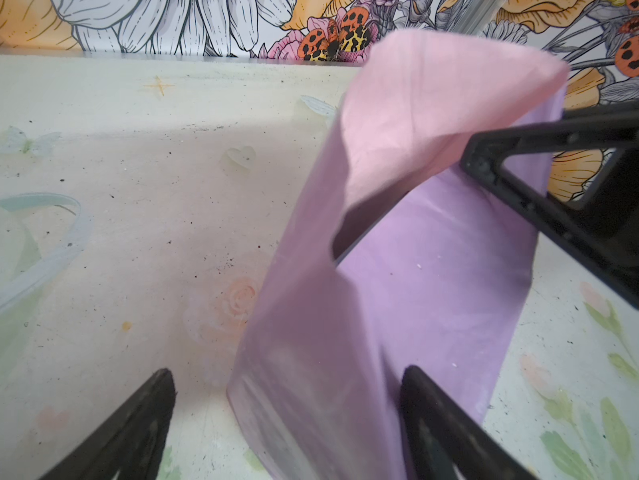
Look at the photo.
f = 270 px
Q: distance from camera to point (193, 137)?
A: Approximately 28.8 cm
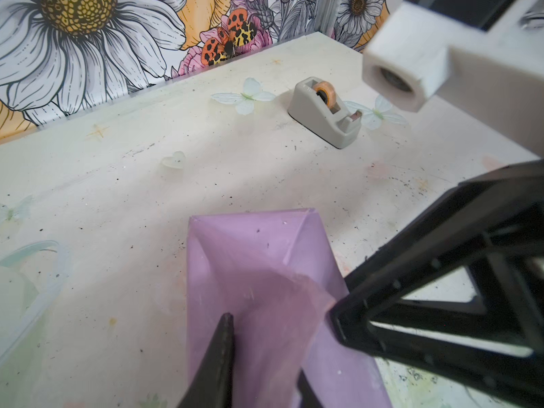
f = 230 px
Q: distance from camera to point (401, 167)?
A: Approximately 36.9 cm
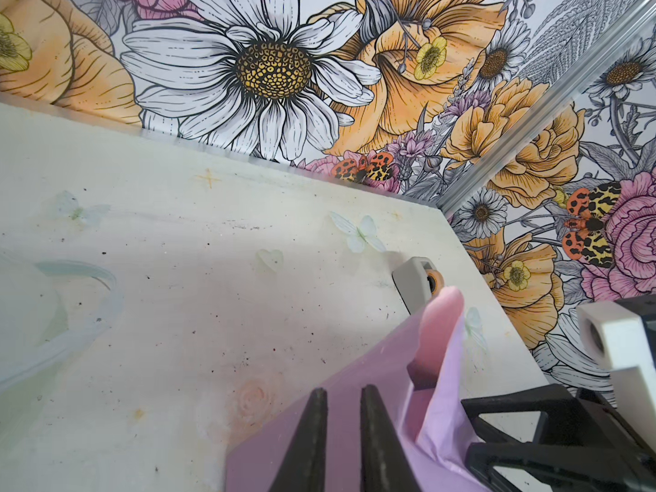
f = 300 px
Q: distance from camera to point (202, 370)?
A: Approximately 28.2 cm
